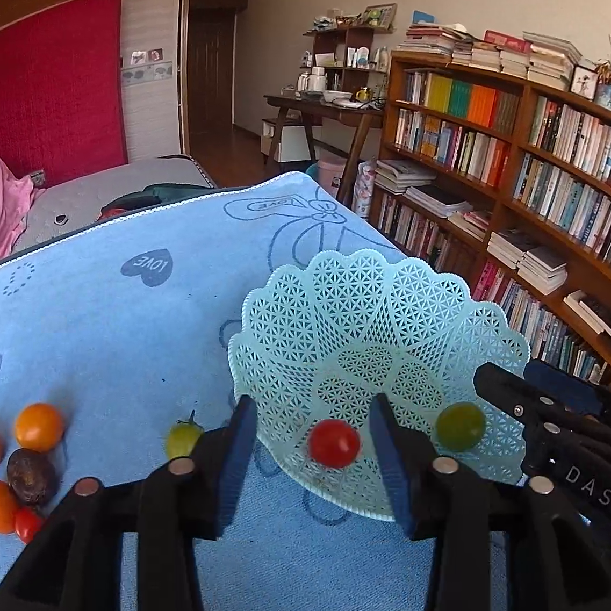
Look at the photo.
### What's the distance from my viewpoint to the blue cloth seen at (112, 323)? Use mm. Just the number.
271

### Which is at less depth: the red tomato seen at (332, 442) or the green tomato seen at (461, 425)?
red tomato

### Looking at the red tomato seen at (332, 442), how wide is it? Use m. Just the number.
0.03

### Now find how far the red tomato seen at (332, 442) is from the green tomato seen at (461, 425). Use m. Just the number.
0.09

